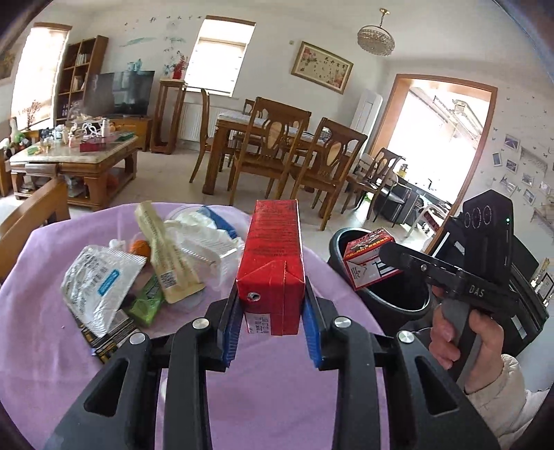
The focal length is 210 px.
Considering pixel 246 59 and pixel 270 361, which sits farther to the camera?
pixel 246 59

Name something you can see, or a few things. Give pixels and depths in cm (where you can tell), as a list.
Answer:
- cream wrapper [163,256]: 22.1 cm
- black trash bin [391,300]
- silver foil pouch [100,280]: 16.9 cm
- purple-covered table [44,349]
- green packet [145,305]: 19.0 cm

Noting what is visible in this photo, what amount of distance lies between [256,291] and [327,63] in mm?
4043

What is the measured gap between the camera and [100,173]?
46.26 inches

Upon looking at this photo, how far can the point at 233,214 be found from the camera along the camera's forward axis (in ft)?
1.372

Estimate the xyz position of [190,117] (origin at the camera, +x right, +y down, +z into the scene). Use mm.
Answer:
(-1301, -1815, 2875)

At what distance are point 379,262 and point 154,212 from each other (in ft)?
0.834

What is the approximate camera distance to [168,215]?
35.7 centimetres

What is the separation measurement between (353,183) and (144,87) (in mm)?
3419

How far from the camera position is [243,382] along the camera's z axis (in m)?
0.175

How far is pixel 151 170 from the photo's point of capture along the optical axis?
7.220 ft

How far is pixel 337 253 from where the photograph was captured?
399 mm

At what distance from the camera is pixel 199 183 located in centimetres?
223.3

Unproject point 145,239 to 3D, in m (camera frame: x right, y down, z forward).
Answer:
(-0.195, 0.012, 0.288)

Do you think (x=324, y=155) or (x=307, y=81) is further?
(x=307, y=81)

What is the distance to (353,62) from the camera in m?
2.730

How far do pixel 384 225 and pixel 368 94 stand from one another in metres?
2.246
